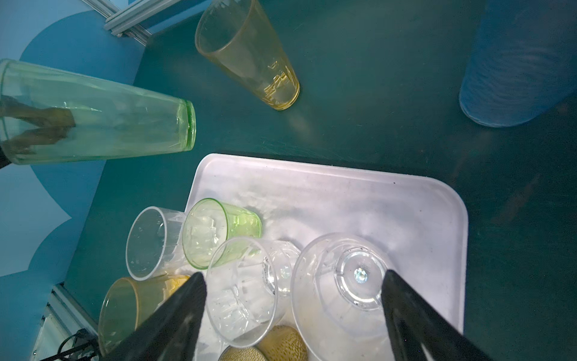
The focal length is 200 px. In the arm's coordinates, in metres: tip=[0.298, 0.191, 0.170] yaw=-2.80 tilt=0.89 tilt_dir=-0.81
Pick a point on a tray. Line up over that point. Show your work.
Tray: pixel (407, 212)
Where the gripper would land: (352, 263)
Error right in the image ≈ 0.062 m
Error up in the image ≈ 0.048 m
Image right, in the arm's axes = (cos(yaw), sin(yaw)) = (cos(-2.80), sin(-2.80)) = (-0.942, -0.335)
Image up, in the arm's axes = (-sin(yaw), cos(yaw)) = (0.335, -0.942)
Move = error right · image right + error up · image up = 0.062 · (-0.942, -0.335) + 0.048 · (0.335, -0.942) = (-0.042, -0.066) m
New position = tip + move = (0.298, 0.191) + (-0.042, -0.066) = (0.256, 0.125) m
Length of the move = √((-0.042)² + (-0.066)²) = 0.078 m
Lined up already (within 0.02 m)? 0.078 ≥ 0.02, so no
